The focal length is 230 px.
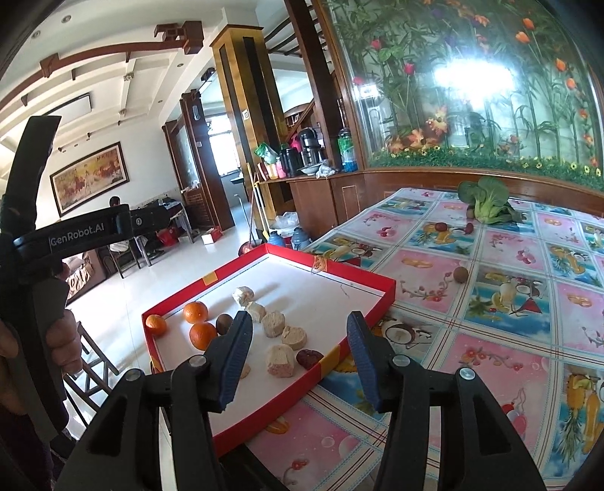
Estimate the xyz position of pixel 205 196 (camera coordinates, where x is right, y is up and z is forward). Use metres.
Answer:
(-1.528, 0.950, 3.476)

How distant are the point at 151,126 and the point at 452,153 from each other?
5.178 meters

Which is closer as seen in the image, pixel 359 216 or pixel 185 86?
pixel 359 216

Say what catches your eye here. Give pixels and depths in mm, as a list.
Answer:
- leafy green vegetable (487, 203): 355 mm
- red tray (375, 313): 223 mm

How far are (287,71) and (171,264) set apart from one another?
397.0 centimetres

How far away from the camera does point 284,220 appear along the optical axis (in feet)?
6.735

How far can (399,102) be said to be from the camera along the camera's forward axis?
110.1cm

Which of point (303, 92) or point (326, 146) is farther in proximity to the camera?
point (303, 92)

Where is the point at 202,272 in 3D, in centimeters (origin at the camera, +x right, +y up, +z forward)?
(-102.7, -17.9, 231.8)

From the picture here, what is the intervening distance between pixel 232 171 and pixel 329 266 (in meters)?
4.589

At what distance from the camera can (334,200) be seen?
61.56 inches

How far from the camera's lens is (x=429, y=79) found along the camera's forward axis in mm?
894

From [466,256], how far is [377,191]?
124.5 cm

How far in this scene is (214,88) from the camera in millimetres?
2895

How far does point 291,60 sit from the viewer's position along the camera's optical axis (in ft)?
10.281

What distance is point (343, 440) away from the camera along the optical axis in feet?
0.428

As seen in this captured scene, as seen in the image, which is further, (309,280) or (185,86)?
(185,86)

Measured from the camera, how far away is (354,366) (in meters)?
0.197
